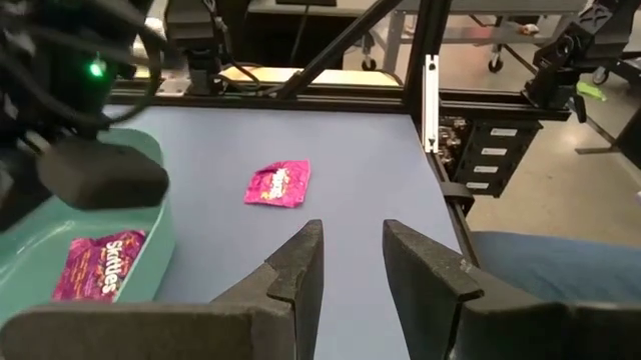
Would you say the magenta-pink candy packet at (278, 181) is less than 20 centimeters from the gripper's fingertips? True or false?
False
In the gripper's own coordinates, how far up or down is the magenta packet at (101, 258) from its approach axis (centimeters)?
12.1 centimeters down
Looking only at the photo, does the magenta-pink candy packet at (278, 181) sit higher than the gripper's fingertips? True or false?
True
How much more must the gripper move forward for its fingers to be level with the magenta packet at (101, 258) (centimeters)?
17.3 centimeters
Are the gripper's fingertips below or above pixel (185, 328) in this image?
Above
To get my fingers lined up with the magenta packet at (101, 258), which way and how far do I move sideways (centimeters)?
22.7 centimeters left
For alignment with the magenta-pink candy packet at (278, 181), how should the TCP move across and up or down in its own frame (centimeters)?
6.8 centimeters left; 8.6 centimeters down
